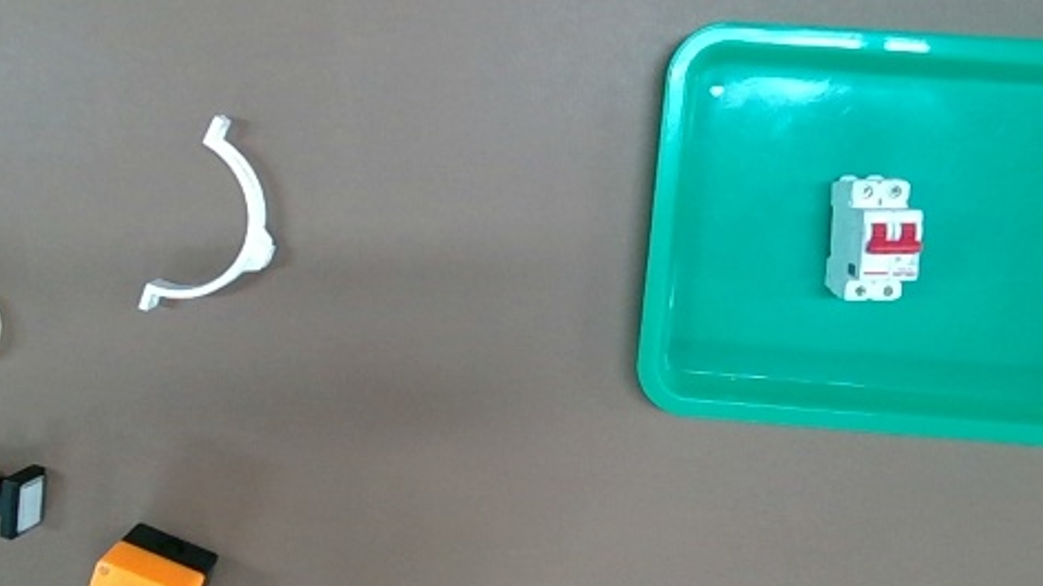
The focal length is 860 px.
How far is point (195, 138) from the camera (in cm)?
61.1
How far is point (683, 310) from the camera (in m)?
0.610
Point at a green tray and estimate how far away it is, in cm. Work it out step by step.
Position in the image: (1037, 158)
Opposite edges: (897, 432), (929, 36)
Span in pixels = √((929 - 897)² + (432 - 36)²) = 397 px
Real span ≈ 26.3 cm
Depth = focal length × real span / span in pixels = 860 × 26.3 / 397 = 57.0 cm
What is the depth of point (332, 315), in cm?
63.1
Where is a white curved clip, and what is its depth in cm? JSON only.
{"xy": [257, 253], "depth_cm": 60.7}
